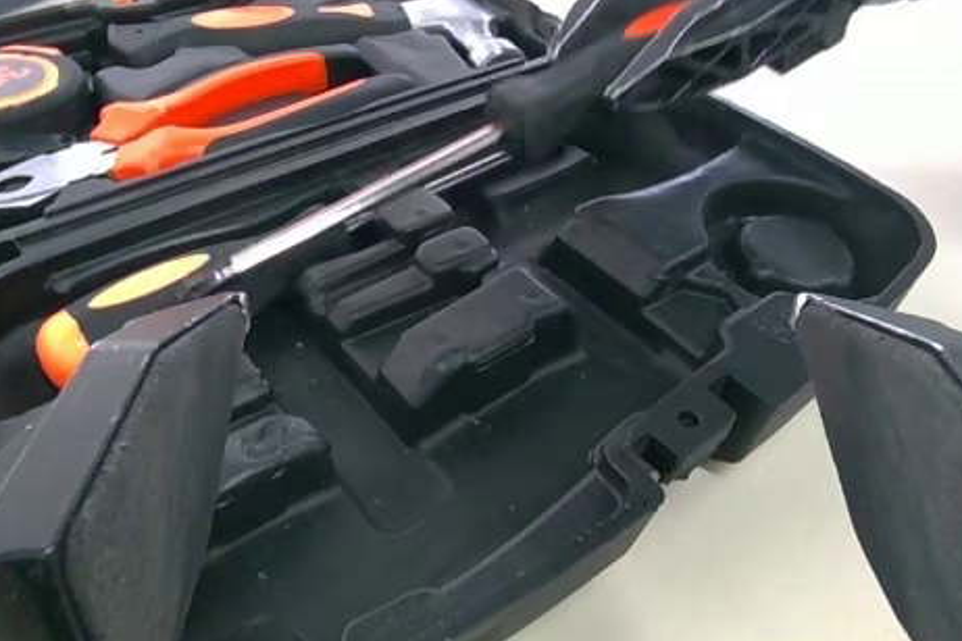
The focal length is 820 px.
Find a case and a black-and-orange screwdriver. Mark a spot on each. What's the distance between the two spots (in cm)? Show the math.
Case: pixel (484, 381), depth ≈ 19.7 cm
Black-and-orange screwdriver: pixel (544, 107), depth ≈ 23.0 cm
Difference in the image plane ≈ 7.5 cm
Depth difference = 23.0 - 19.7 = 3.3 cm
Straight-line distance = sqrt(difference in the image plane^2 + depth difference^2) = sqrt(7.5^2 + 3.3^2) = 8.2 cm
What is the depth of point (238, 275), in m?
0.206
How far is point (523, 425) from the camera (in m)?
0.195
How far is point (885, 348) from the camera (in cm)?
8.4
